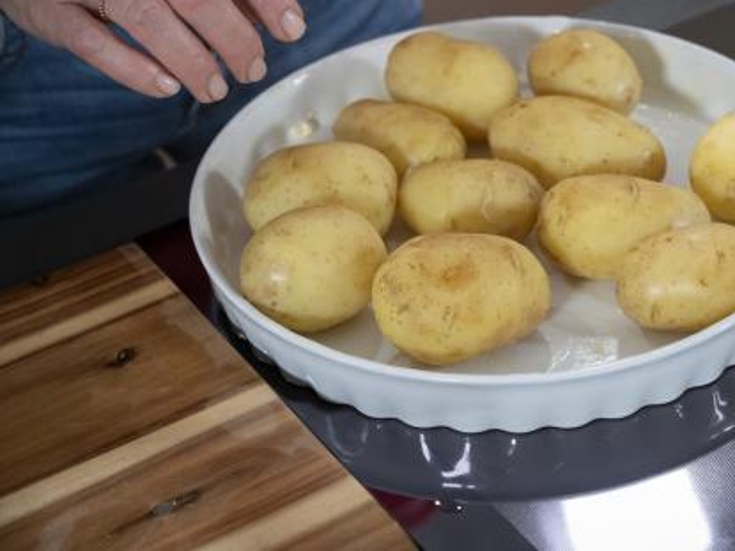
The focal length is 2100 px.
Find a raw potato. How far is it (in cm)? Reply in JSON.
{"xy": [459, 296], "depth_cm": 89.6}
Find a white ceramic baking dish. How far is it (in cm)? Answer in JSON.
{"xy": [583, 314], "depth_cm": 95.2}
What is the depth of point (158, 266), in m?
1.02
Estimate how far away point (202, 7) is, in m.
0.94
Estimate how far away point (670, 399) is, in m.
0.92
